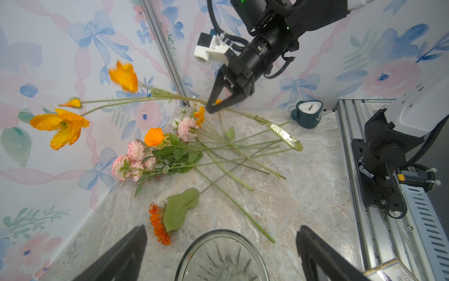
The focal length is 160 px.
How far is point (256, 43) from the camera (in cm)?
27.6
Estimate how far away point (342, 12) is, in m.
0.220
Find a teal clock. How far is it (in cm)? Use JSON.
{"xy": [307, 111], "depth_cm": 53.0}
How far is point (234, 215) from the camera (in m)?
0.407
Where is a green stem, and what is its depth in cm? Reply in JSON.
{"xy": [265, 233], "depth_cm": 36.3}
